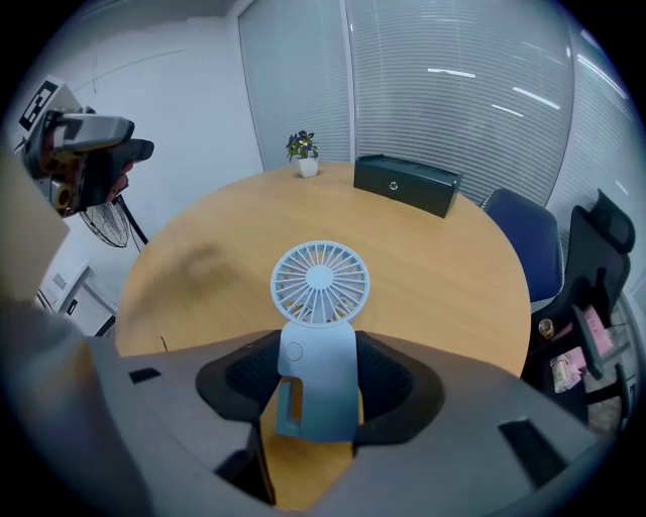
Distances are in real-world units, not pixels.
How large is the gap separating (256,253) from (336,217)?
0.188 meters

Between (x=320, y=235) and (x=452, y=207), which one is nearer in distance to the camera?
(x=320, y=235)

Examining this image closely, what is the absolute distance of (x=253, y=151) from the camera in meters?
1.412

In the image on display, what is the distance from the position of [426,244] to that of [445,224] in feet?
0.391

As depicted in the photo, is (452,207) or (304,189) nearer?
(452,207)

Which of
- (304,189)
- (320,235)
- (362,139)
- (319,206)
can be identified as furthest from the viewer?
(362,139)

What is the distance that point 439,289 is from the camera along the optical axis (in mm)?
179

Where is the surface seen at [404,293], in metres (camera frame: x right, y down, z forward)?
(0.111, 0.047, 0.181)

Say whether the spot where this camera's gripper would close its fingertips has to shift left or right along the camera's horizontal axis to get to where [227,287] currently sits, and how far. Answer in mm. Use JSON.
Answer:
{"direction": "left", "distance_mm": 131}

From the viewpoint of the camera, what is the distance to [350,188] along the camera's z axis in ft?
1.573

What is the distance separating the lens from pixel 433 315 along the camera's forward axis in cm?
15.4

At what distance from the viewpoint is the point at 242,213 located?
40.3cm

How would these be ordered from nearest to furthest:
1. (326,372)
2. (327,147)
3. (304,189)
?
(326,372) < (304,189) < (327,147)

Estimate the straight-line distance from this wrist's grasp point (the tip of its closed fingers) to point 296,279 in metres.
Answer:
0.038

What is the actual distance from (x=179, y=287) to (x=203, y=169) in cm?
166.3

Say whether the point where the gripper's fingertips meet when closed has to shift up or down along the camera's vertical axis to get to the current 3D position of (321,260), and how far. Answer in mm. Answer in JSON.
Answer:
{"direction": "up", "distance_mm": 51}

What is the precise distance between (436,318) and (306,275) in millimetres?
167

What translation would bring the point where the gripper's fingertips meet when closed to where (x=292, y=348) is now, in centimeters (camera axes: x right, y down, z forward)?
(-1.0, 0.6, -1.7)

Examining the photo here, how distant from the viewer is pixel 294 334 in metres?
0.094

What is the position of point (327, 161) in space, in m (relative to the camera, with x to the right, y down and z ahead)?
(0.059, -0.687, 0.984)

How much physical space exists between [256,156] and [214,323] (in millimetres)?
1838

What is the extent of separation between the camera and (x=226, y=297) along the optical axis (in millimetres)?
195

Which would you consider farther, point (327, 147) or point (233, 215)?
point (327, 147)

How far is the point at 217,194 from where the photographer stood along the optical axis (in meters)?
0.623

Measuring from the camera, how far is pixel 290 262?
0.393 feet

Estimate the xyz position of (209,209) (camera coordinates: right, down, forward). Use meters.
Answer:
(-0.401, -0.174, 0.474)

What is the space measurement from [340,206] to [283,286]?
317 mm
